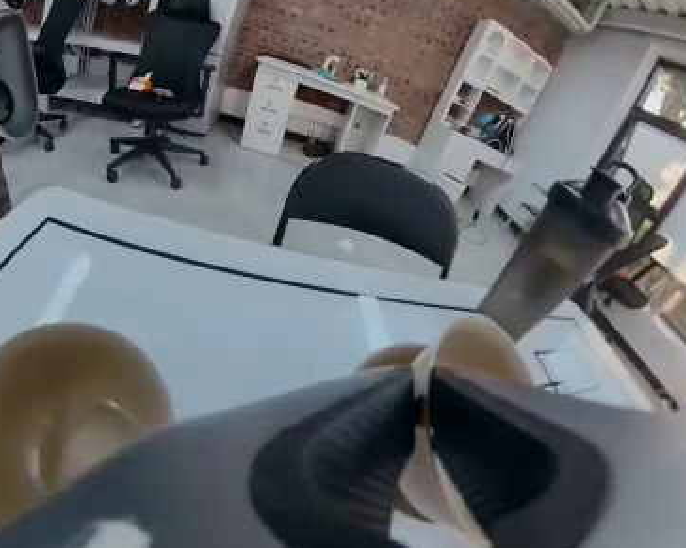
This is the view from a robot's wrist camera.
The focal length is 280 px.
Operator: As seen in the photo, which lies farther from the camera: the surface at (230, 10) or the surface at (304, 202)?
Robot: The surface at (230, 10)
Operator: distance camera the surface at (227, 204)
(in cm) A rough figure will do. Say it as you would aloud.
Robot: One hundred sixty-eight centimetres
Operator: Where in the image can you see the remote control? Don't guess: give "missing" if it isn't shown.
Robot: missing
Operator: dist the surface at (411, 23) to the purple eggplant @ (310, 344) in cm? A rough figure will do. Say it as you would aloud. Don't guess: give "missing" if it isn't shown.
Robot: missing
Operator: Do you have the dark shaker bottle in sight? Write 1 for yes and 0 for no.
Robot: 1
